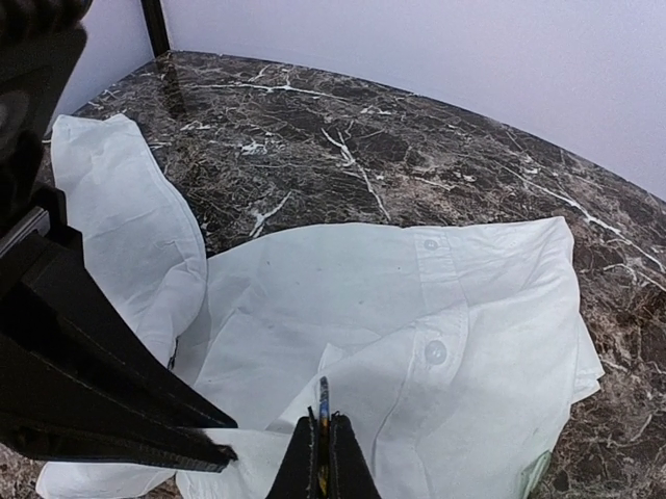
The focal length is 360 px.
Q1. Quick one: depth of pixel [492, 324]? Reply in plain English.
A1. In camera coordinates, pixel [492, 324] has a depth of 248 mm.

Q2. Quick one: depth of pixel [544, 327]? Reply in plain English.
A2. In camera coordinates, pixel [544, 327] has a depth of 237 mm.

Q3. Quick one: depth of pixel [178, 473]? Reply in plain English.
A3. In camera coordinates, pixel [178, 473] has a depth of 196 mm.

